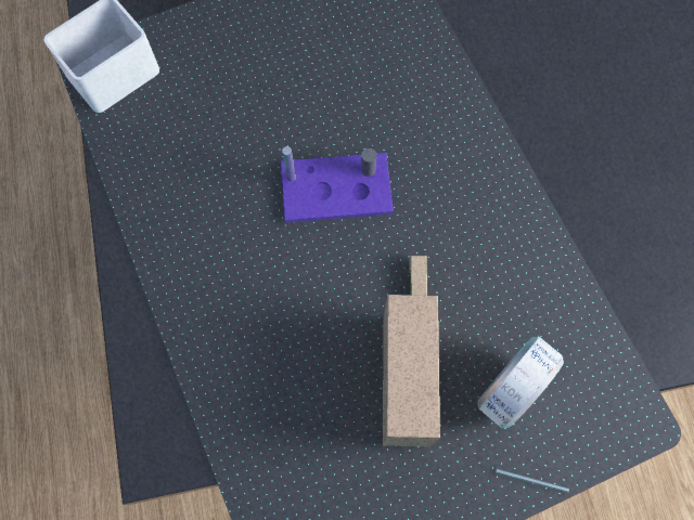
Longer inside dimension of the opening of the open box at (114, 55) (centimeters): 7.9
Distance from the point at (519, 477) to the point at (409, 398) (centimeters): 14.6
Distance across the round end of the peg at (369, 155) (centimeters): 1.5
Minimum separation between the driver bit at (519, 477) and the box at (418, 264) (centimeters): 16.5
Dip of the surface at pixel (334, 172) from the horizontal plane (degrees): 0
